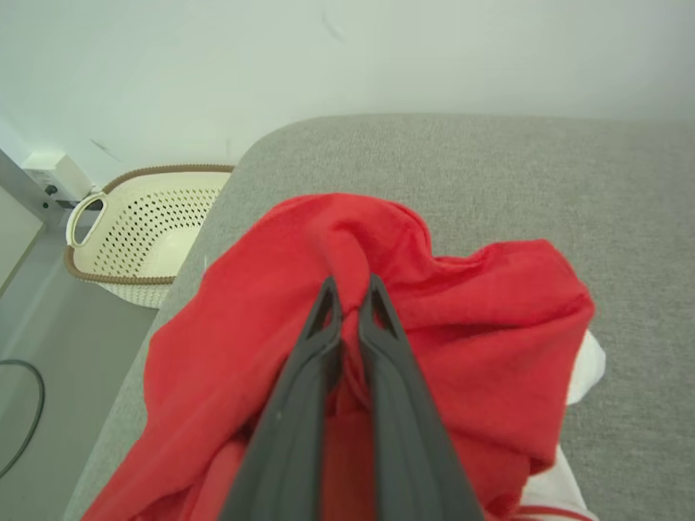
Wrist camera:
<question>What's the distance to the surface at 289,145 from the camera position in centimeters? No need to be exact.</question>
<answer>Roughly 31 cm.</answer>
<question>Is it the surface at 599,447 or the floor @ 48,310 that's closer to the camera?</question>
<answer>The surface at 599,447.</answer>
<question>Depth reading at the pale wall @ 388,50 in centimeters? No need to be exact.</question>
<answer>Roughly 35 cm.</answer>
